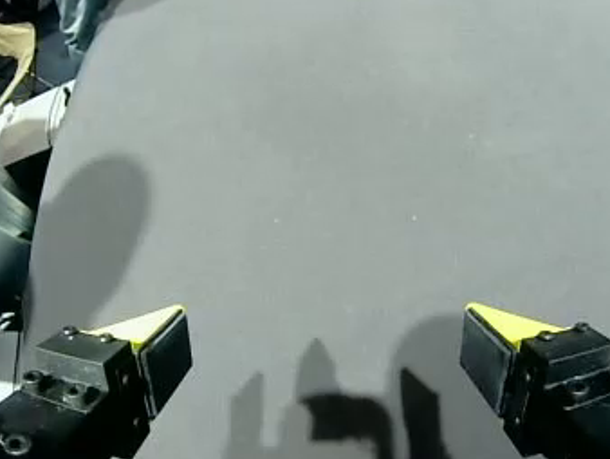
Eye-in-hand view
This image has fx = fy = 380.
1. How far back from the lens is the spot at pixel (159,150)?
0.330 m
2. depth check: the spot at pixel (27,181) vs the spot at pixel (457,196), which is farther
the spot at pixel (27,181)
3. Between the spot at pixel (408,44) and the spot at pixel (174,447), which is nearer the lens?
the spot at pixel (174,447)
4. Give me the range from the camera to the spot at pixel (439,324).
0.229 m
